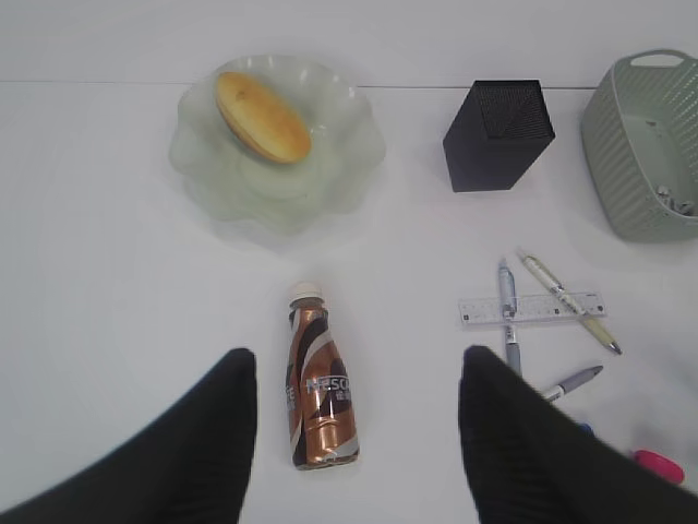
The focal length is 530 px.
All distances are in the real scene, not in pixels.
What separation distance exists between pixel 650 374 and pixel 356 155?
1.274 ft

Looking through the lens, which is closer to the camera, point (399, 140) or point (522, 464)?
point (522, 464)

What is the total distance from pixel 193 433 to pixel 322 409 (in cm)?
38.8

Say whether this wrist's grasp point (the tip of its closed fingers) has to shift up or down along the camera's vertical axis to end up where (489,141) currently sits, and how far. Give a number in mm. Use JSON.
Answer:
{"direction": "up", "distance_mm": 136}

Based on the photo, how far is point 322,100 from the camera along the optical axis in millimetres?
617

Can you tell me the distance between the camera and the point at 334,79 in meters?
0.606

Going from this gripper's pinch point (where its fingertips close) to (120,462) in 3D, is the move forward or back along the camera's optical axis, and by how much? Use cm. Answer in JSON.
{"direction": "back", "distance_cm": 4.5}

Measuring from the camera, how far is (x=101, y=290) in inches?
20.72

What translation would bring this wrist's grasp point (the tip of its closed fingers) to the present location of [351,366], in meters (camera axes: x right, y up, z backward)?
(-0.001, -0.085, -0.410)

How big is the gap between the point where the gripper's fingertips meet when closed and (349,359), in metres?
0.420

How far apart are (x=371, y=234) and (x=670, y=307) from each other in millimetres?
343

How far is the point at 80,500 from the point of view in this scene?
0.211 ft

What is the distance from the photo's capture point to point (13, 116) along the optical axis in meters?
0.588

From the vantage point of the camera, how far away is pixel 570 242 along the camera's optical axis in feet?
2.032

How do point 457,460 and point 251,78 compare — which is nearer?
point 457,460

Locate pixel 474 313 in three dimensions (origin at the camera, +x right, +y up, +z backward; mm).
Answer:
(131, -73, -562)

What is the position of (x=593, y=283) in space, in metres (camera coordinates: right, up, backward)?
(0.272, -0.044, -0.603)

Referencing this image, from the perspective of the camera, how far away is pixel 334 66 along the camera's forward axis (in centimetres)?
67.4

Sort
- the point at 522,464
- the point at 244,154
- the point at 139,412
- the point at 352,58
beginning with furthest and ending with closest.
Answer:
the point at 352,58
the point at 244,154
the point at 139,412
the point at 522,464

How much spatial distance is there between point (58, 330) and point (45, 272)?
0.061 metres

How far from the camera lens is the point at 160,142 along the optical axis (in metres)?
0.599

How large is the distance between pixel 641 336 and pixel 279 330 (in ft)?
1.275

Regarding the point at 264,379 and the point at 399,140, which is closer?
the point at 264,379

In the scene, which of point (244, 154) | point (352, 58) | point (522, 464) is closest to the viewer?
point (522, 464)

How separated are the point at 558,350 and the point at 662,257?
18.4 cm

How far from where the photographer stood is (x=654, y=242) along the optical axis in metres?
0.633

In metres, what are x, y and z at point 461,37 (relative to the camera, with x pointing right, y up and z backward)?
(0.150, 0.275, -0.721)
